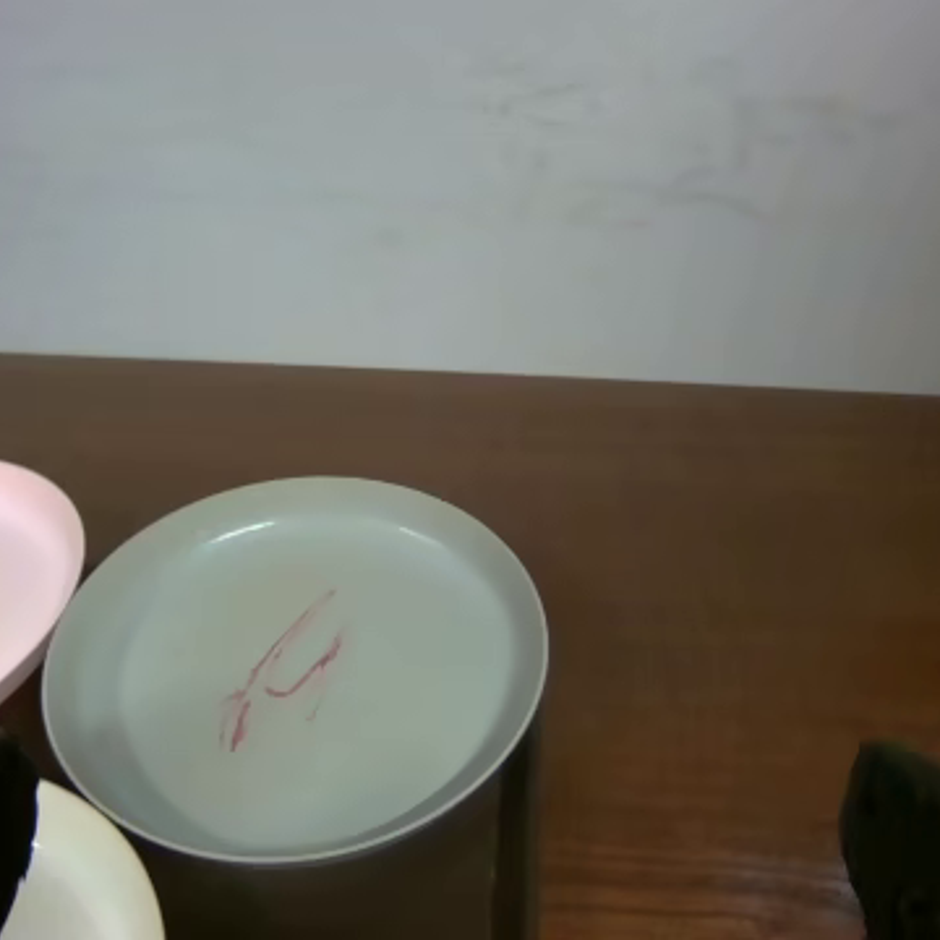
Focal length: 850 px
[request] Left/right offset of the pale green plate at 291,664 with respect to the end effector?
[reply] 0.058 meters left
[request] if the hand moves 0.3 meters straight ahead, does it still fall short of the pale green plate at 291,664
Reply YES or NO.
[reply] NO
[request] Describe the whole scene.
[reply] A pale grey-green plate with reddish streaks in its middle sits on a brown wood-look surface, with a pink plate and a cream plate partly visible at the left. A light grey wall with faint marks is behind. Dark gripper tips show at the lower left and right edges.
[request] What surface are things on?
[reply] A brown wood-look surface
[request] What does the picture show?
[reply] A pale grey-green plate with reddish smears sits between parts of a pink plate and a cream plate.
